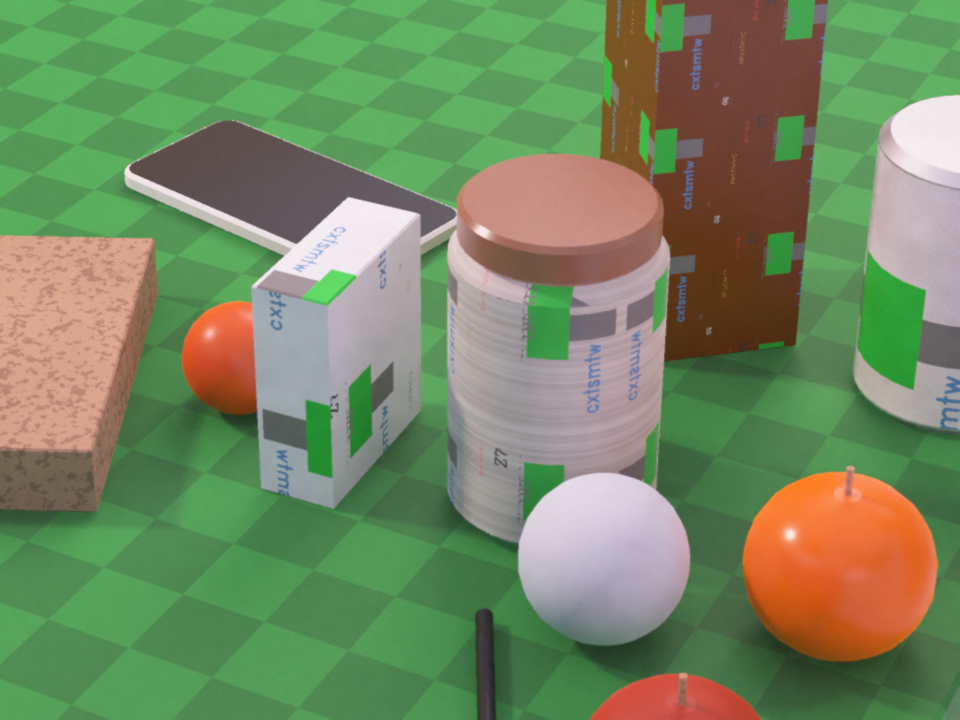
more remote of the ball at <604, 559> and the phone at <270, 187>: The phone
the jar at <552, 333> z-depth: 77.7 cm
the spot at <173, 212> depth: 103.8 cm
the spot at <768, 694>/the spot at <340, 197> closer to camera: The spot at <768, 694>
